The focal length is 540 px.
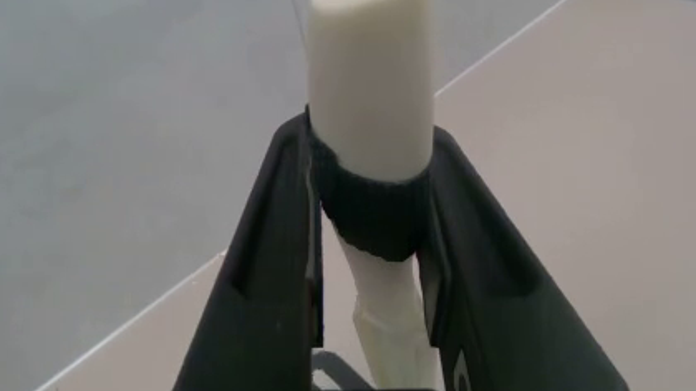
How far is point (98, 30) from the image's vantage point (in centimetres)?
46.4

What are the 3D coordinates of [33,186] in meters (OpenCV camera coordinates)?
(-0.290, -0.008, 0.486)

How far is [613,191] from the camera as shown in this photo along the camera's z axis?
2.164 feet

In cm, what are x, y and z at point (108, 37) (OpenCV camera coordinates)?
(-21.6, -14.2, 47.1)

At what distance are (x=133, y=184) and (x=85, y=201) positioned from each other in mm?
50

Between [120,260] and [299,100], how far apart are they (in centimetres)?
27.6

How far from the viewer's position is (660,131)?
70.8cm

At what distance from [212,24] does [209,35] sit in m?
0.012

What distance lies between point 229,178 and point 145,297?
171mm

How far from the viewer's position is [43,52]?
44.0cm

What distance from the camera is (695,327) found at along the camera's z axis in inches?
20.47

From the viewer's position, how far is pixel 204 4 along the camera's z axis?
521mm

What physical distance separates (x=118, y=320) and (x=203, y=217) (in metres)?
0.150

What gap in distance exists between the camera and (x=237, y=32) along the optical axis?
22.05 inches

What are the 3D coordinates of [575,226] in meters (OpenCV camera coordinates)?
(0.256, 0.035, 0.629)

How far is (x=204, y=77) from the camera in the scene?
0.557 meters

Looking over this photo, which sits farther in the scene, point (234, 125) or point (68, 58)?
point (234, 125)

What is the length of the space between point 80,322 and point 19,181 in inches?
7.42

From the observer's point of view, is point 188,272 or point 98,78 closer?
point 98,78

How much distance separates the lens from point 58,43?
44.6cm
